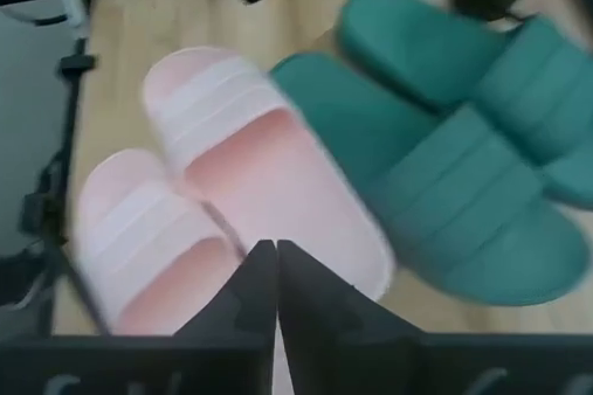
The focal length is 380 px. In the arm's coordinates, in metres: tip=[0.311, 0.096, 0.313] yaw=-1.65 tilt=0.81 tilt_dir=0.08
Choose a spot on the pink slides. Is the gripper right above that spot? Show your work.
Pink slides: at (247, 185)
Where the gripper would land: (302, 332)
Error right in the picture: about -0.031 m
Error up in the picture: about 0.090 m
Picture right, in the arm's axes = (cos(yaw), sin(yaw)) = (cos(-1.65), sin(-1.65)) = (-0.079, -0.997)
Picture up, in the arm's axes = (-sin(yaw), cos(yaw)) = (0.997, -0.079)
Move = error right * picture right + error up * picture up = -0.031 * (-0.079, -0.997) + 0.090 * (0.997, -0.079) = (0.092, 0.024) m
New position = tip + move = (0.311, 0.096) + (0.092, 0.024) = (0.403, 0.120) m
Distance to move = sqrt(0.092^2 + 0.024^2) = 0.095 m
Lined up (within 0.02 m)? 0.095 >= 0.02, so no
